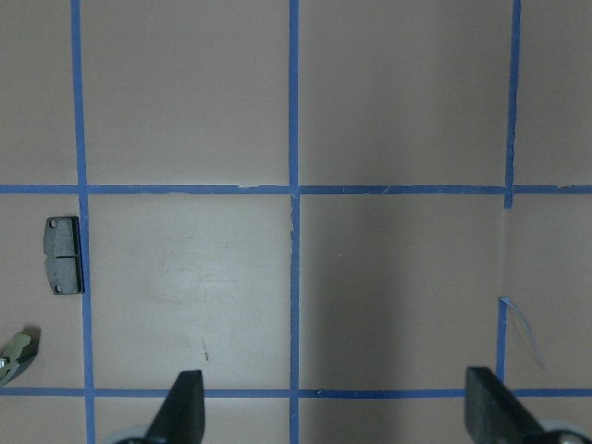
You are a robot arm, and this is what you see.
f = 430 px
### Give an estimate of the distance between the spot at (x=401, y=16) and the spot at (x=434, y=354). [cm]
38.5

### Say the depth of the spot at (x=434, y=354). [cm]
50.1

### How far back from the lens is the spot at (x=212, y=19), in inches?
18.5

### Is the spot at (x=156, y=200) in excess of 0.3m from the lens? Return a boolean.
true

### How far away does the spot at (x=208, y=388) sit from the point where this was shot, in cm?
50.6

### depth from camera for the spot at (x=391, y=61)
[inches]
18.6

